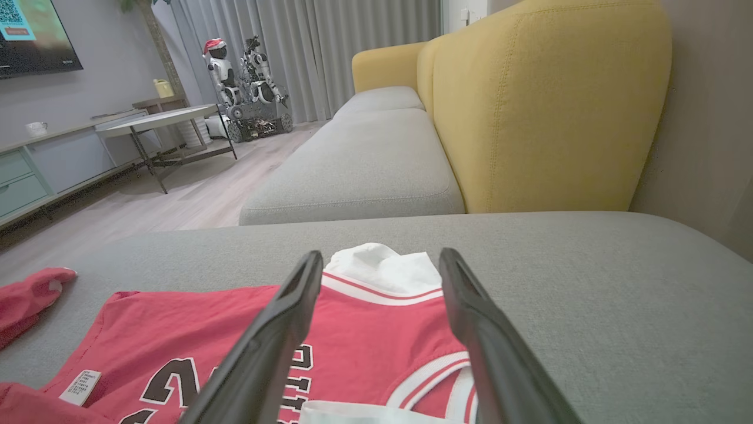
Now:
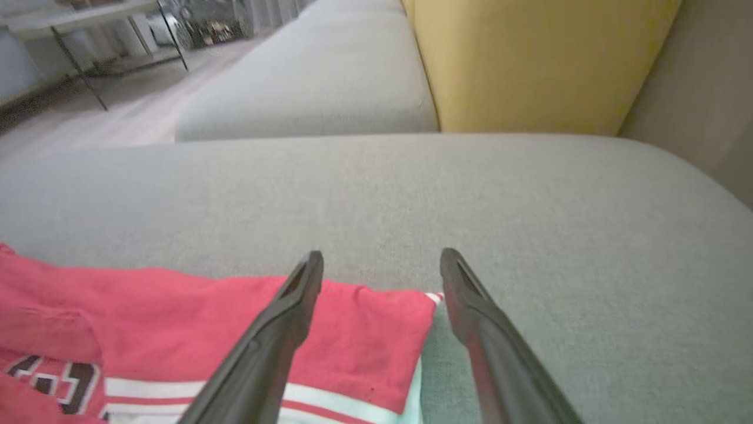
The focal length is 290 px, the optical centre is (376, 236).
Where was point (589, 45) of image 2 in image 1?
[590, 138]
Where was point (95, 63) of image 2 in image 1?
[158, 153]
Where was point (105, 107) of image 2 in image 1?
[165, 190]
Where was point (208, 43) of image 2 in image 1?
[254, 136]
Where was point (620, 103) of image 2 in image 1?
[627, 181]
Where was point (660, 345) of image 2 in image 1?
[683, 392]
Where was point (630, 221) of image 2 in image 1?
[646, 287]
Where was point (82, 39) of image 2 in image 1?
[151, 135]
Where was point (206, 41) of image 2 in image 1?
[253, 134]
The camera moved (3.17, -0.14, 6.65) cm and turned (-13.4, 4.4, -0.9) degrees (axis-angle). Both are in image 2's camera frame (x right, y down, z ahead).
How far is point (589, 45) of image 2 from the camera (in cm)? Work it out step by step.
In image 1: (590, 138)
Lens distortion: too large to triangulate
Depth ≈ 40.4 cm
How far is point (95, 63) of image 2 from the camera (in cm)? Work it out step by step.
In image 1: (158, 153)
Lens distortion: too large to triangulate
Depth ≈ 211.1 cm
